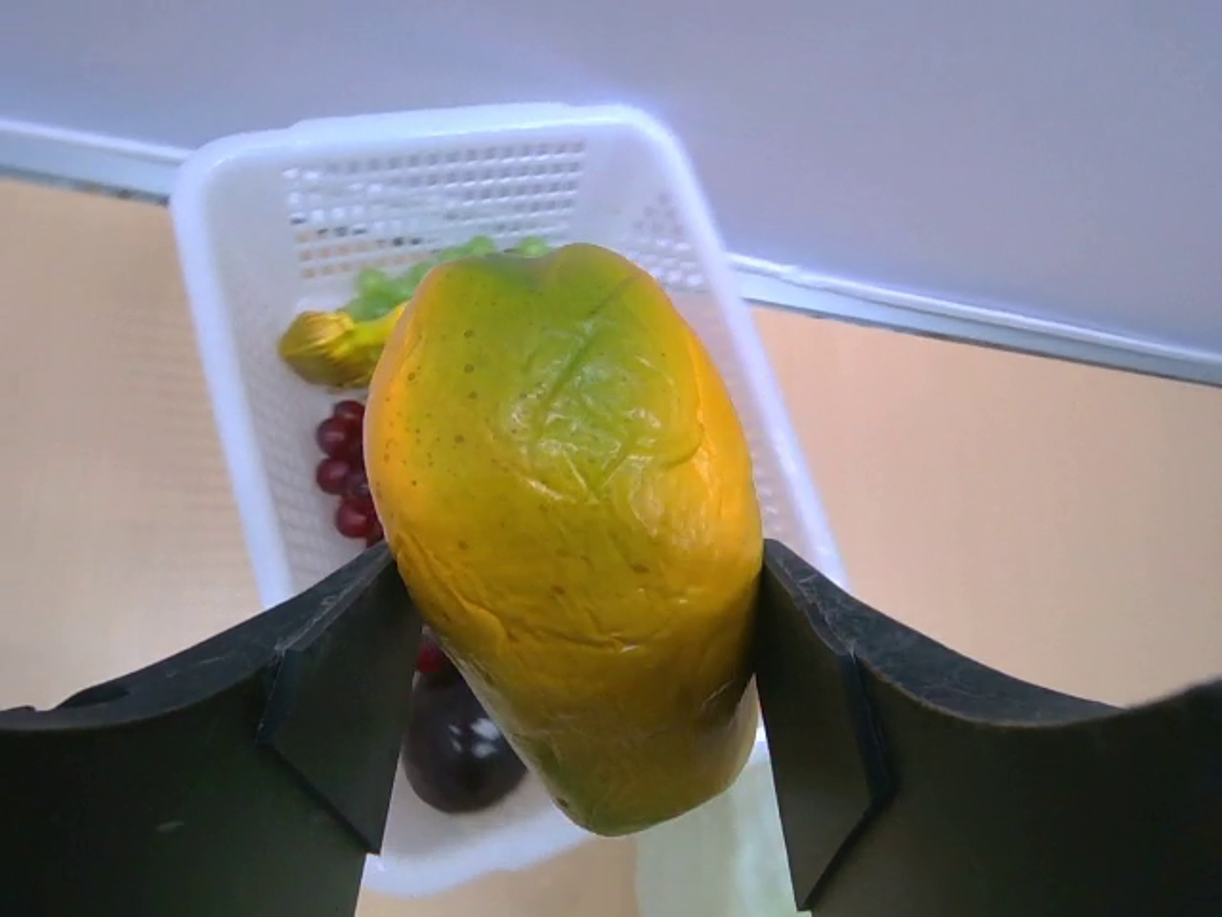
### How long is the yellow-green fruit physically?
(a) 103 mm
(b) 50 mm
(c) 212 mm
a

### How wide is the yellow-green fruit from the gripper's point of view?
(a) 56 mm
(b) 93 mm
a

### How much is the distance from the yellow-green fruit at (564,516) to the white basket at (459,130)?
(a) 650 mm
(b) 345 mm
(c) 2313 mm
(d) 1227 mm
b

### Which object lies further away from the lens, the yellow-green fruit or the white basket?
(a) the white basket
(b) the yellow-green fruit
a

